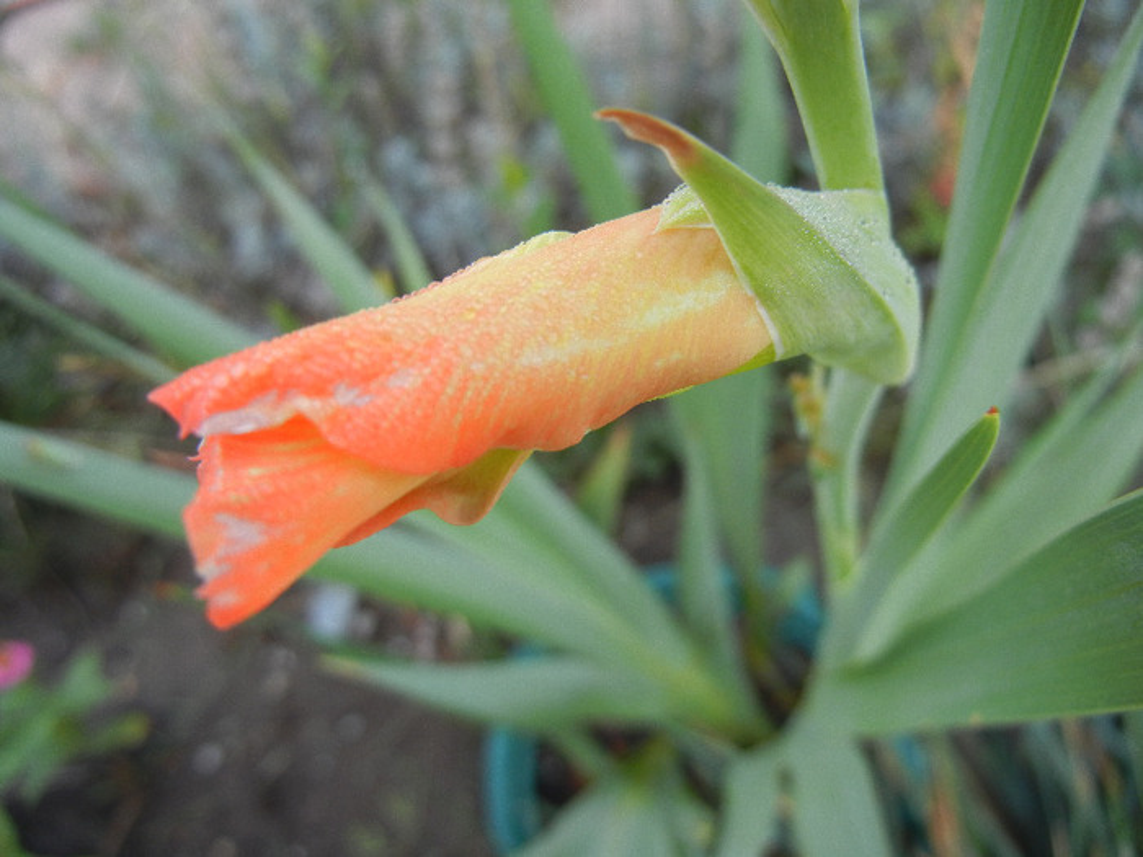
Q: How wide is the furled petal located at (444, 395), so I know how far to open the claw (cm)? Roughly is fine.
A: Roughly 2cm.
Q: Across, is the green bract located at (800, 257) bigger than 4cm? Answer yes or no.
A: No.
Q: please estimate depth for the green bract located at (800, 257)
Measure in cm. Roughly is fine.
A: Roughly 9cm.
